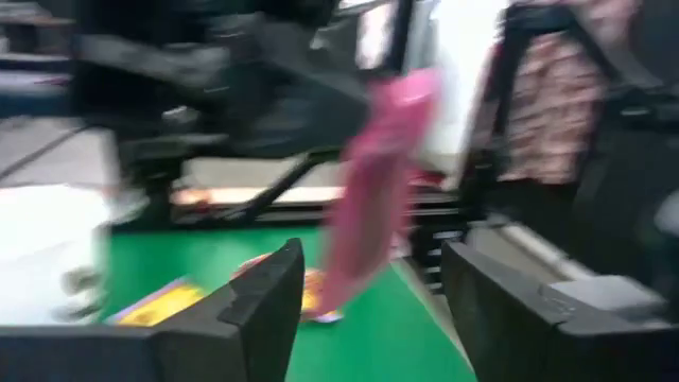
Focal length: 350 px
For the fingers to line up with the bucket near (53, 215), the hand should shift 32 centimetres to the left.
The fingertips would draw level with the bucket after a forward move of 23 centimetres.
